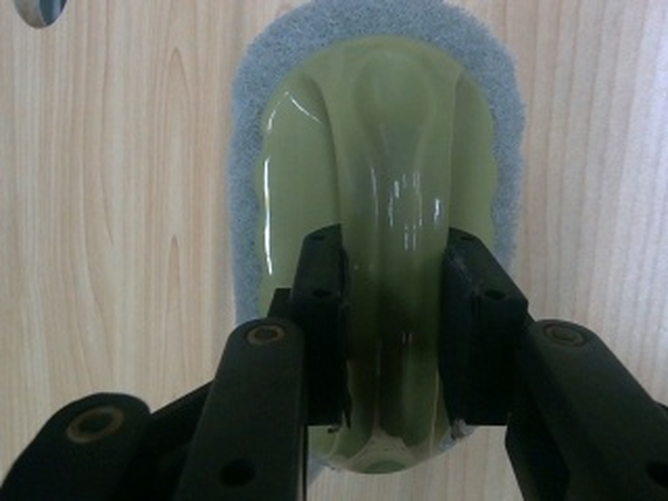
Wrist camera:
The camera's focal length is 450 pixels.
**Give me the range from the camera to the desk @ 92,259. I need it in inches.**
About 10.8 inches.

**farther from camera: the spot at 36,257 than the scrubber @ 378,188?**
Yes.

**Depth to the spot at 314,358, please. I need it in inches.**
About 3.1 inches.

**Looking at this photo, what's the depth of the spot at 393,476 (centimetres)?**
About 21.6 centimetres.

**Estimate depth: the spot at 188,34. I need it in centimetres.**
About 23.1 centimetres.

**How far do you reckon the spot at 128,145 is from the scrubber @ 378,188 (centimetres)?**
About 20.7 centimetres.

